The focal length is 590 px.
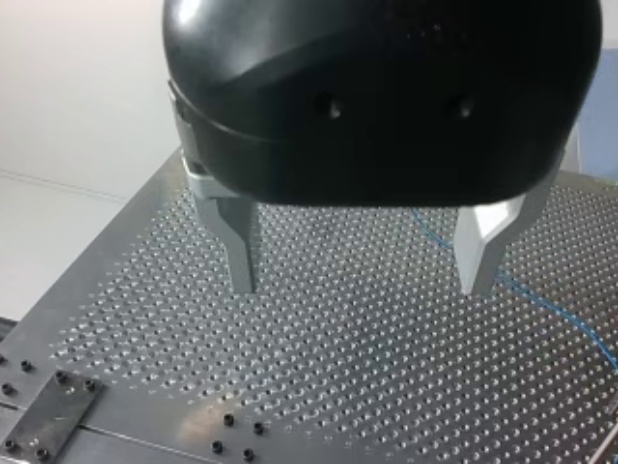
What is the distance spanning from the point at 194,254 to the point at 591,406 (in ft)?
1.635

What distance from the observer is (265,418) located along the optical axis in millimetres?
570

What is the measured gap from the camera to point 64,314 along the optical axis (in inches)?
25.72

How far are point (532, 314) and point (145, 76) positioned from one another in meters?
1.291

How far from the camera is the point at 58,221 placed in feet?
6.197

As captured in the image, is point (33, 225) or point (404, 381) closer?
point (404, 381)

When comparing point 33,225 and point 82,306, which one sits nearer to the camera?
point 82,306

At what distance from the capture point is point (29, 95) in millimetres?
1785

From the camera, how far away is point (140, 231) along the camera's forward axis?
2.579ft

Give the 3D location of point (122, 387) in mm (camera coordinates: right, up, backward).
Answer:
(-185, -154, -582)

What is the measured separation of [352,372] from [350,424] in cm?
6.6

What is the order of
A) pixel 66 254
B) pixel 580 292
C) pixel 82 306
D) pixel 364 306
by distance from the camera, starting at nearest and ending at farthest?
pixel 82 306 → pixel 364 306 → pixel 580 292 → pixel 66 254

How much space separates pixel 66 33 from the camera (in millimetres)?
1632

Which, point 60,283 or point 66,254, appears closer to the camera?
point 60,283

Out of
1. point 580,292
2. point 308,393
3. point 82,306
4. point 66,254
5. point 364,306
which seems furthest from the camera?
point 66,254

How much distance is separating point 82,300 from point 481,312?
47.8 centimetres

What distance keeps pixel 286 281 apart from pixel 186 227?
168 millimetres

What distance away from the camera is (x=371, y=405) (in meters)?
0.596

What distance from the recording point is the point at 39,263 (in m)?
1.724

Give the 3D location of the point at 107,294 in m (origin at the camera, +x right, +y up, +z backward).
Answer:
(-0.234, -0.073, -0.684)

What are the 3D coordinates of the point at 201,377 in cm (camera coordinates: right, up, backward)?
(-11.0, -15.0, -60.1)

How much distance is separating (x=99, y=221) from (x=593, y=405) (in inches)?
64.27

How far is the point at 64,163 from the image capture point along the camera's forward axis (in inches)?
75.56
